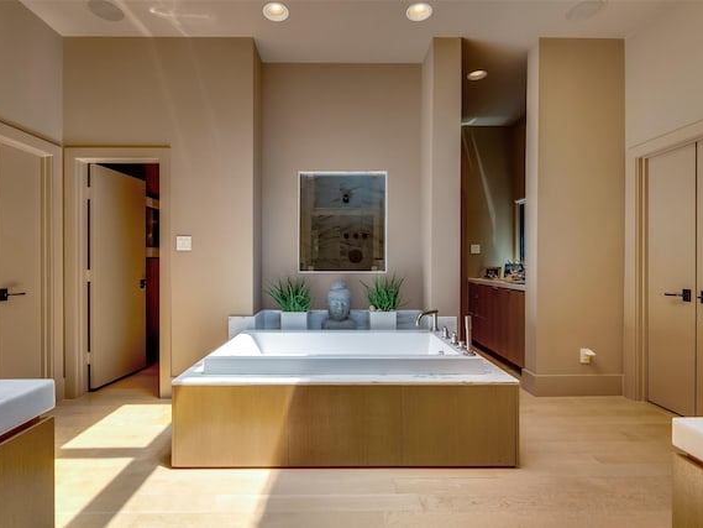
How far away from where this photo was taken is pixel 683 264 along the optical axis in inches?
112

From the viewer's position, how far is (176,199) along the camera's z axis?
129 inches

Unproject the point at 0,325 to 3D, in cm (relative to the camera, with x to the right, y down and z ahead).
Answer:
(-222, 39, 272)

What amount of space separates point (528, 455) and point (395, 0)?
9.28ft

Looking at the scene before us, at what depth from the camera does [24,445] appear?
2.09 ft

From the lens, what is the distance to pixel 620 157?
3.29 m

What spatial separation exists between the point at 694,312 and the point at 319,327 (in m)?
2.56

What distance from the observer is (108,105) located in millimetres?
3265

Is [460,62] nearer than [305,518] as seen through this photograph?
No

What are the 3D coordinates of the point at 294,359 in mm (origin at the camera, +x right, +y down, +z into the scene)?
(-289, 483, 2182)

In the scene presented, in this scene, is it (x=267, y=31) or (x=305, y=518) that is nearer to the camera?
(x=305, y=518)

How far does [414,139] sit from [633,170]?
1.66 metres

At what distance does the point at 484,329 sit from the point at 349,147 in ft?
8.06

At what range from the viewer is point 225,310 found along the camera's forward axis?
3.30 m

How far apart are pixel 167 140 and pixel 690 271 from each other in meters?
3.76

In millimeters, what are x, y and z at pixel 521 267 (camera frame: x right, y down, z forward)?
(1933, 43, 4895)

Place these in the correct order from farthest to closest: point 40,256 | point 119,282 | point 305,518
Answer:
point 119,282
point 40,256
point 305,518

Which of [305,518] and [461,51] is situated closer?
[305,518]

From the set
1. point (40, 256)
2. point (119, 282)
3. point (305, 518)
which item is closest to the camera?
point (305, 518)

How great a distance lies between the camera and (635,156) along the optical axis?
3178 mm

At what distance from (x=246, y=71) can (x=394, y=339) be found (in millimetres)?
2306

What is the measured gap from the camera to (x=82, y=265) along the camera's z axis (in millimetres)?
3297

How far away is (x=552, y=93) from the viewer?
3.31 m
